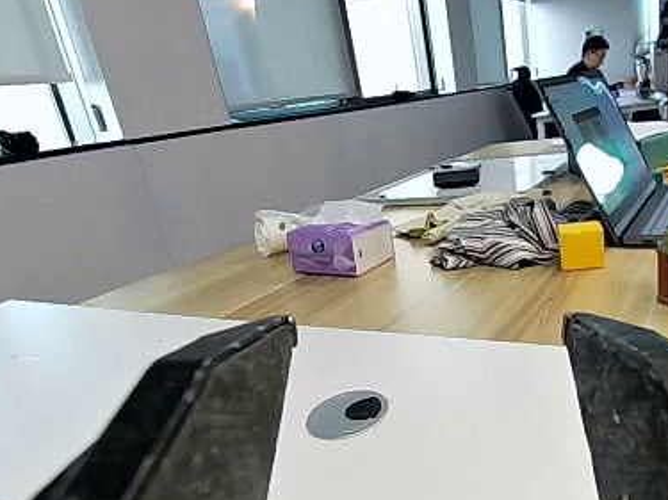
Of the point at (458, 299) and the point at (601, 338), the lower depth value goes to the point at (601, 338).
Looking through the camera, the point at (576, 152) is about 69.2 cm away.
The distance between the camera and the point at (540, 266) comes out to 65.6 cm.
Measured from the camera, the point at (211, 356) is 7.5 cm away.
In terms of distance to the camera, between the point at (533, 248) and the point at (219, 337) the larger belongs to the point at (533, 248).
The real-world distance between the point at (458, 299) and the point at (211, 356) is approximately 54.7 cm.
